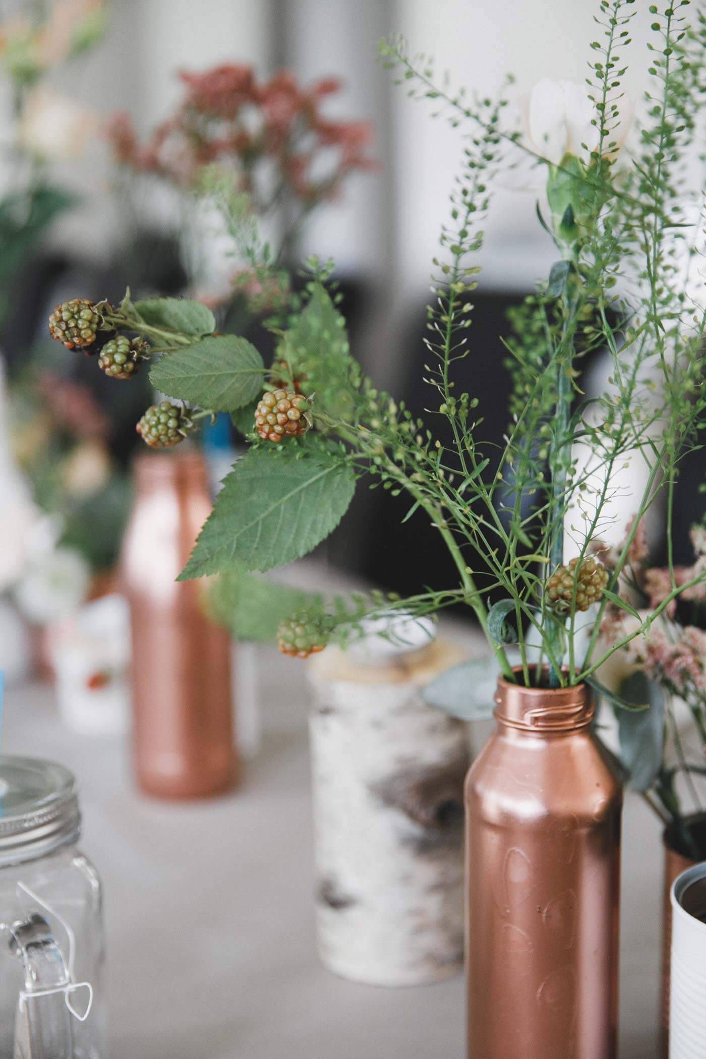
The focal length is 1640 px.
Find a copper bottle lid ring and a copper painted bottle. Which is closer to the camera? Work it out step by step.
Copper bottle lid ring: pixel (543, 711), depth ≈ 64.2 cm
Copper painted bottle: pixel (176, 638), depth ≈ 95.5 cm
Comparison: 64.2 < 95.5
Answer: copper bottle lid ring
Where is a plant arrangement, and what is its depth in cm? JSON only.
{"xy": [249, 160], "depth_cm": 101.9}
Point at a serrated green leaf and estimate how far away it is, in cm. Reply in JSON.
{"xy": [272, 511], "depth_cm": 64.1}
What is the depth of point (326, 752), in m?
0.789
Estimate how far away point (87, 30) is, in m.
1.285
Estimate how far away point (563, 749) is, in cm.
64.6
